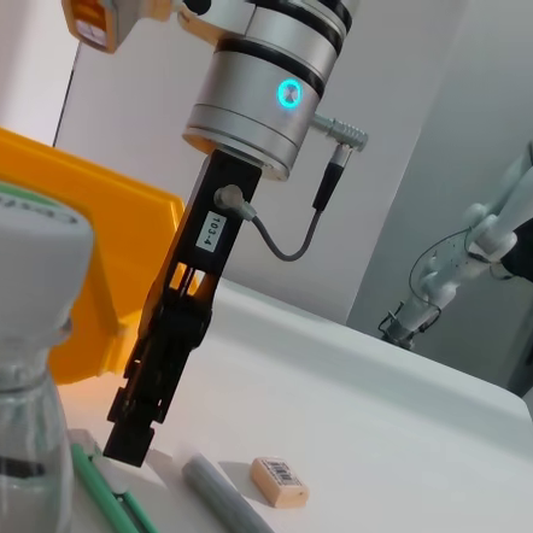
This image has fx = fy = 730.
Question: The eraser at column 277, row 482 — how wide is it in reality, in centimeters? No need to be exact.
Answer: 2 cm

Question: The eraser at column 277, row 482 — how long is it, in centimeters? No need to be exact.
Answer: 4 cm

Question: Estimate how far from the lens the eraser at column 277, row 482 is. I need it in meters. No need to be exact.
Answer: 0.41 m

